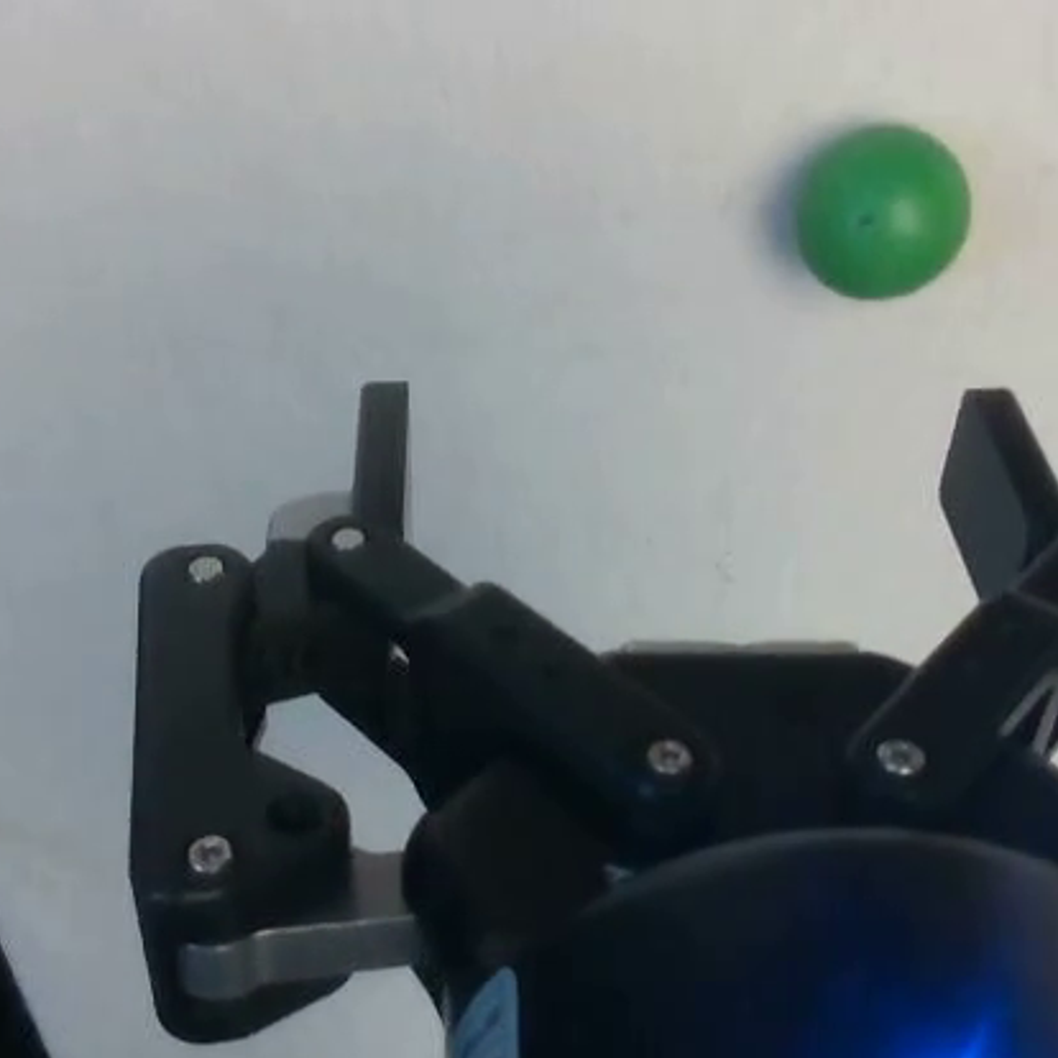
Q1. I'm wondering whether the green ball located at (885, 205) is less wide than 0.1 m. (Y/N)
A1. Y

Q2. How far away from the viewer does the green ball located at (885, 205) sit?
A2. 0.386 m

